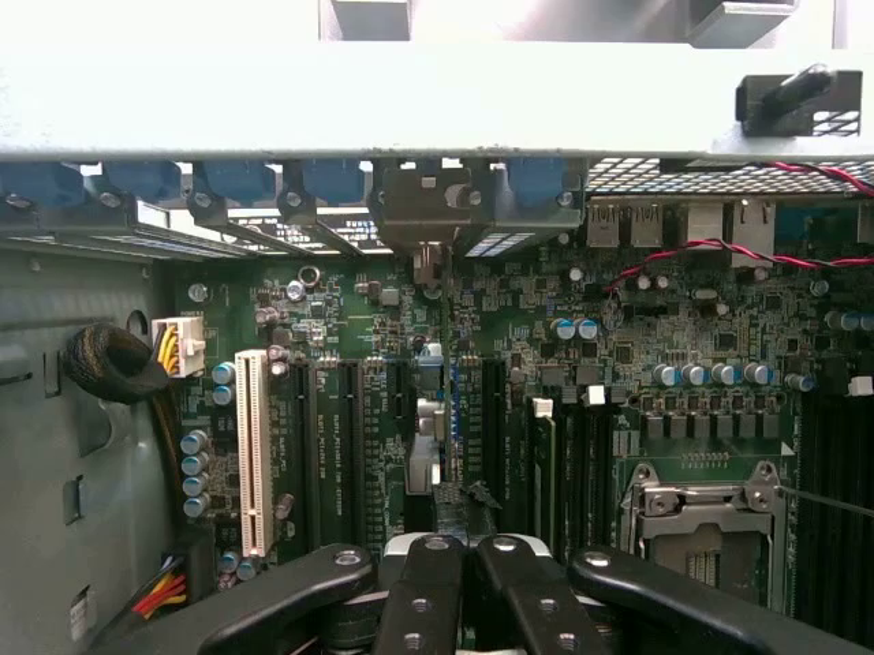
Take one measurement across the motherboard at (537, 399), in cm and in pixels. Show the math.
True span ≈ 27.4 cm
Opposite edges: (182, 384), (802, 411)
Apparent span = √((802 - 182)² + (411 - 384)²) = 621 px
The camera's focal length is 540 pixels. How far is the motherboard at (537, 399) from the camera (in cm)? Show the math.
Depth = focal length · true span / apparent span = 540 · 27.4 / 621 = 23.8 cm
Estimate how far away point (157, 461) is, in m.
0.226
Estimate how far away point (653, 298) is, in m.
0.232
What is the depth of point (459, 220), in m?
0.119
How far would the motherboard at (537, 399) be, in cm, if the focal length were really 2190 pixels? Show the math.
Depth = focal length · true span / apparent span = 2190 · 27.4 / 621 = 96.6 cm
